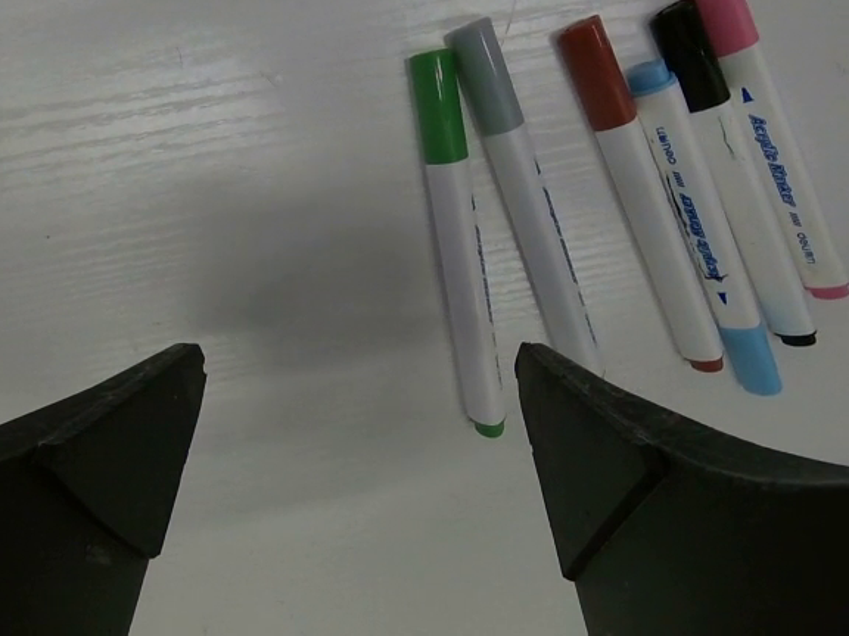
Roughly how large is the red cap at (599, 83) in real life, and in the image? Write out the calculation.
True size ~ 3.1 cm
Opposite edges: (576, 24), (617, 127)
Size in the image = sqrt((617 - 576)**2 + (127 - 24)**2) = 111 px
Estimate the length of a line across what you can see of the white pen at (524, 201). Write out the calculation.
True size ~ 1.3 cm
Opposite edges: (505, 208), (548, 194)
Size in the image = sqrt((548 - 505)**2 + (208 - 194)**2) = 45 px
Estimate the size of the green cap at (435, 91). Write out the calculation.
True size ~ 3.0 cm
Opposite edges: (430, 52), (446, 163)
Size in the image = sqrt((446 - 430)**2 + (163 - 52)**2) = 112 px
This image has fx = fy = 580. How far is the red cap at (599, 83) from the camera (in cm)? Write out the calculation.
Depth = focal length * true size / size in the image = 580 * 3.1 / 111 = 16.2 cm
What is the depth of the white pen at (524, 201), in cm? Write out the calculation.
Depth = focal length * true size / size in the image = 580 * 1.3 / 45 = 16.8 cm
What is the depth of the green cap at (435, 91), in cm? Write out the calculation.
Depth = focal length * true size / size in the image = 580 * 3.0 / 112 = 15.5 cm
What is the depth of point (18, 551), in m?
0.076
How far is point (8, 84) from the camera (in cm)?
15.3
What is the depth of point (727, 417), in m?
0.211
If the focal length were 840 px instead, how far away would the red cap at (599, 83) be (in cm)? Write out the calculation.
Depth = focal length * true size / size in the image = 840 * 3.1 / 111 = 23.5 cm
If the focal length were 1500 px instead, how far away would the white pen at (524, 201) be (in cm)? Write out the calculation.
Depth = focal length * true size / size in the image = 1500 * 1.3 / 45 = 43.3 cm
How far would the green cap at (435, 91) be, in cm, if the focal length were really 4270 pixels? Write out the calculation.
Depth = focal length * true size / size in the image = 4270 * 3.0 / 112 = 114.4 cm
